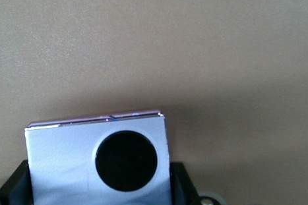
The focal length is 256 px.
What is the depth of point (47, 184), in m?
0.132
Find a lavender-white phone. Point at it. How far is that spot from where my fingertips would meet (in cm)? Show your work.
Where the fingertips would meet: pixel (105, 170), depth ≈ 16.4 cm
Lavender-white phone: pixel (97, 173), depth ≈ 13.1 cm
Ahead = object depth - fingertip depth = 13.1 - 16.4 = -3.3 cm
Right of the fingertips ≈ -0.2 cm
Down from the fingertips ≈ -1.1 cm
Straight-line distance = sqrt(ahead^2 + right^2 + down^2) = sqrt((-3.3)^2 + (-0.2)^2 + (-1.1)^2) = 3.5 cm
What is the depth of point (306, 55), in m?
0.149
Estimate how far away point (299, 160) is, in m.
0.150
